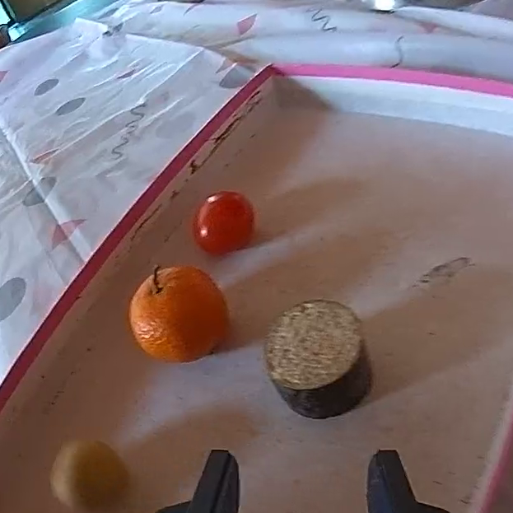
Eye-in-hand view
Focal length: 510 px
If this photo were rotated 90 degrees counterclockwise, would the small yellow fruit seen at (89, 473) end up above or below the tomato seen at (225, 222)?
below
From the camera's view, to catch the brown cut cylinder seen at (318, 361) before it topples sideways into the small yellow fruit seen at (89, 473), put the support on its left or right side?
left
Compared with the tomato seen at (225, 222), does the brown cut cylinder seen at (318, 361) have more room between it and the photo's top edge?
yes
To crop away whatever lies beyond the tomato seen at (225, 222), on the side opposite the brown cut cylinder seen at (318, 361), which edge of the image would you trim, left or right?
left
